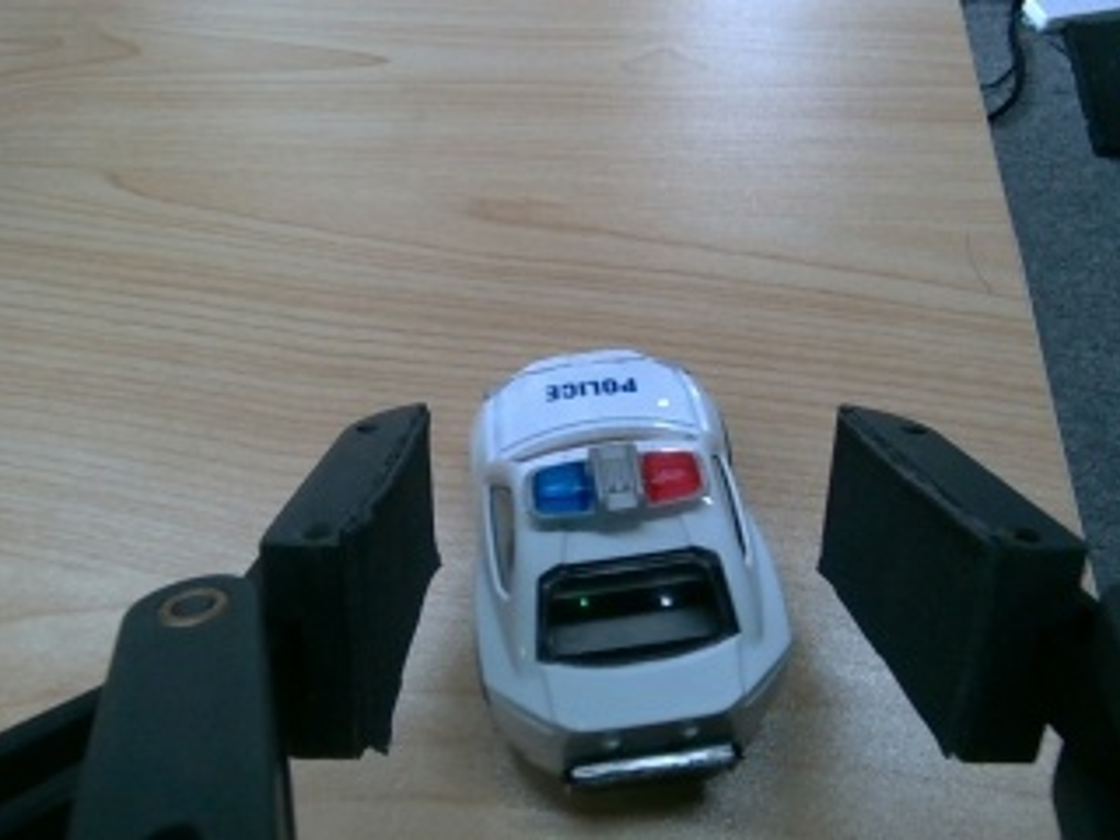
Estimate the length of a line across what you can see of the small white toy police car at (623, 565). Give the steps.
Actual size ~ 6.5 cm
Endpoints: (596, 351), (651, 775)
Apparent size = sqrt((651 - 596)**2 + (775 - 351)**2) = 428 px
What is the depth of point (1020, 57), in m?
1.219
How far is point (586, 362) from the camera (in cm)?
12.8
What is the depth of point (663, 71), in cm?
19.5
